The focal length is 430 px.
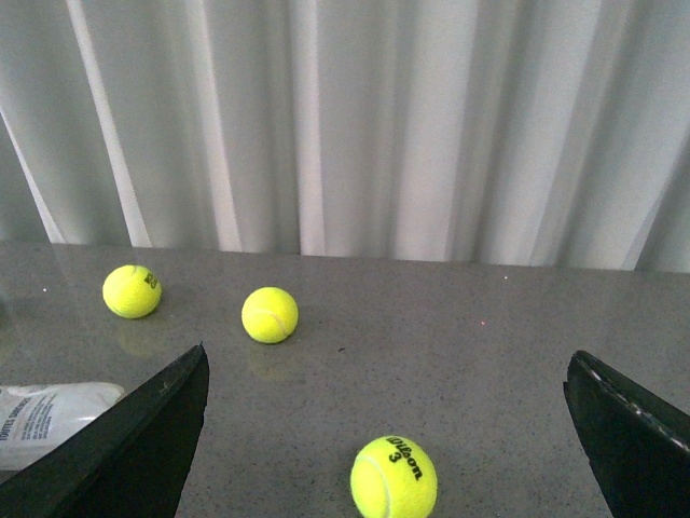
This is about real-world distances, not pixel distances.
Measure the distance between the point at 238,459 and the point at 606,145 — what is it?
65.6 centimetres

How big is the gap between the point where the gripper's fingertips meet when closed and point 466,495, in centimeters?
33.3

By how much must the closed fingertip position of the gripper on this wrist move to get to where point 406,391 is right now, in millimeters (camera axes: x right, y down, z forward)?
(59, 116, 367)

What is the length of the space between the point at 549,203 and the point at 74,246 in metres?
0.79

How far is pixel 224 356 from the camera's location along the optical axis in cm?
51.0

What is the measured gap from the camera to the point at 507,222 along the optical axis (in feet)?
2.27

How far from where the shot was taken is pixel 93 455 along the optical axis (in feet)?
0.22

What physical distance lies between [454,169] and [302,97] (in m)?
0.24

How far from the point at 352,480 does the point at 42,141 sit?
0.67m

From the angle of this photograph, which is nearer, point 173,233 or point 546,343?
point 546,343

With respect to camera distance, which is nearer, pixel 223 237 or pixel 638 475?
pixel 638 475

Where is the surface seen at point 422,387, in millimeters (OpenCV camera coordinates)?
(84, 136, 472)

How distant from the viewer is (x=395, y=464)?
325mm

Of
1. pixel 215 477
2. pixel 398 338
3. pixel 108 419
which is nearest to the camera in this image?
pixel 108 419

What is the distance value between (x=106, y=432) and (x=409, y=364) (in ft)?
1.50

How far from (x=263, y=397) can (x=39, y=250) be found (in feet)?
1.73

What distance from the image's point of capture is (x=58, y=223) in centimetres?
71.7

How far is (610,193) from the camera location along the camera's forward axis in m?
0.67

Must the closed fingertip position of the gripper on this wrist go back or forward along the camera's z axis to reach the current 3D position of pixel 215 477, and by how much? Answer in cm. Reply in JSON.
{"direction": "forward", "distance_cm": 27.7}

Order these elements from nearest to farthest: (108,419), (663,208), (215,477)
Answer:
1. (108,419)
2. (215,477)
3. (663,208)

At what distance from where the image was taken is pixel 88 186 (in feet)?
2.35

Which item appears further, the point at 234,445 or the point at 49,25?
the point at 49,25

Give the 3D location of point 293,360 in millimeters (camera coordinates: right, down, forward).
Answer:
(-61, 114, 506)

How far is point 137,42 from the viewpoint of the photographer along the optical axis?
58.9cm

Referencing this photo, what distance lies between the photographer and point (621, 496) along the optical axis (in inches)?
3.21

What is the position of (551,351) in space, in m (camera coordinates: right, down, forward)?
(0.255, 0.108, 0.529)

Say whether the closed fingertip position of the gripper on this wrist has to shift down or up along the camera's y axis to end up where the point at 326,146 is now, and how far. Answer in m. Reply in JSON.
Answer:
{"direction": "up", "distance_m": 0.193}
